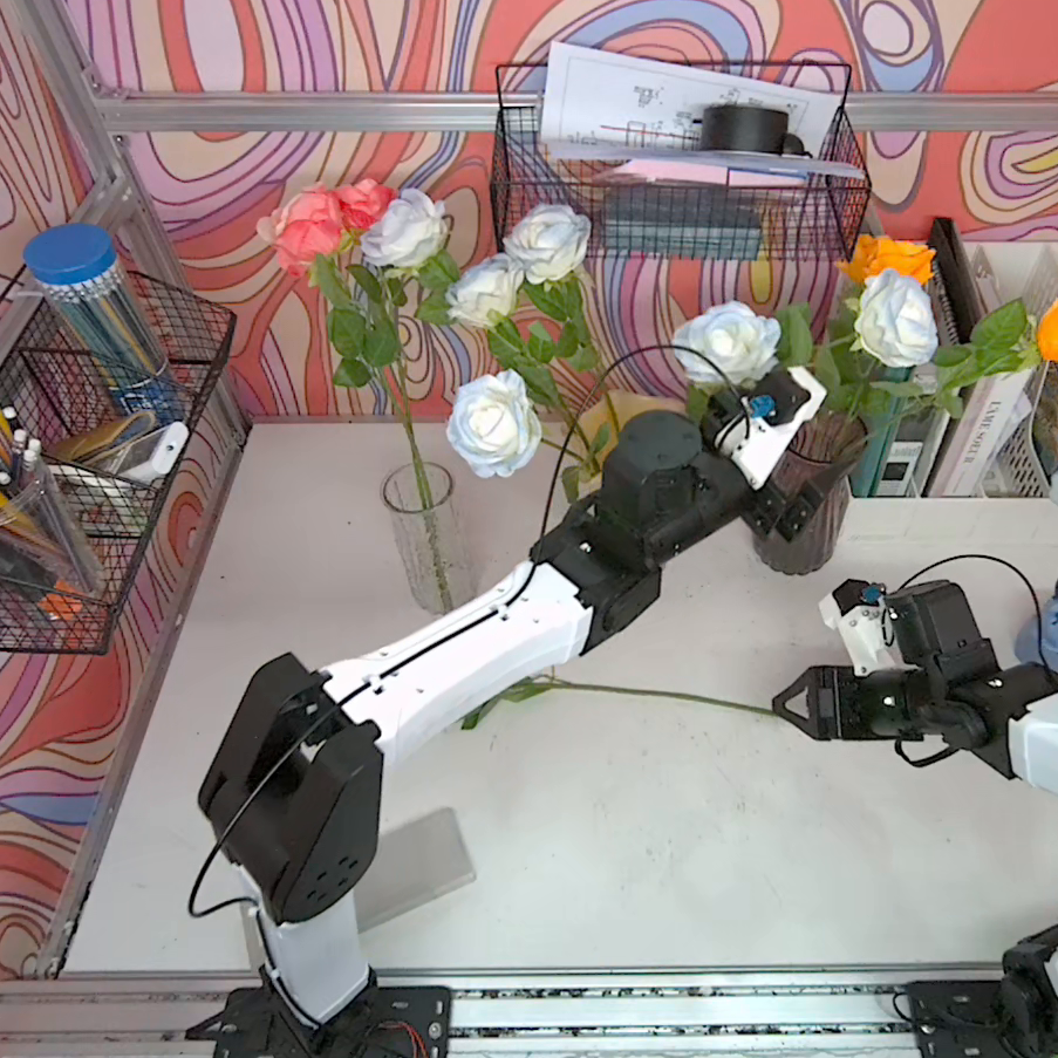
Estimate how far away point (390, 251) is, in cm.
75.5
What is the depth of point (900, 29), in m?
0.878
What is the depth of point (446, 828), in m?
0.853
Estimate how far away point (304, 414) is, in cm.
126.2
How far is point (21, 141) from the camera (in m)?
0.819
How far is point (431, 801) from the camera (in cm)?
87.9
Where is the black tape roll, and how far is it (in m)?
(744, 128), 0.835 m
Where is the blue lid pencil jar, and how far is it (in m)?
(74, 265), 0.704 m
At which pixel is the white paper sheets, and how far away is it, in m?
(608, 108), 0.874 m
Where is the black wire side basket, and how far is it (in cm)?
(18, 512), 62.8 cm
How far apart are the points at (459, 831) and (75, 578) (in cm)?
42.2
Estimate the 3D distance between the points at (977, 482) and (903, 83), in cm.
45.8
